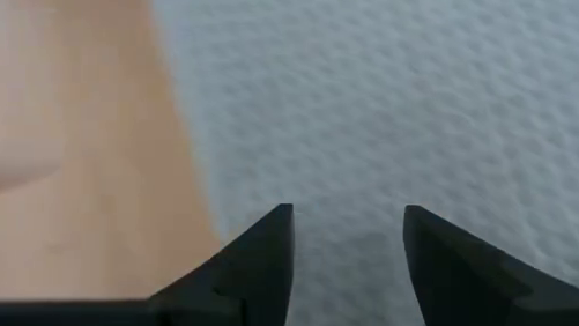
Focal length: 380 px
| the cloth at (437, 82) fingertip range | 2 inches |
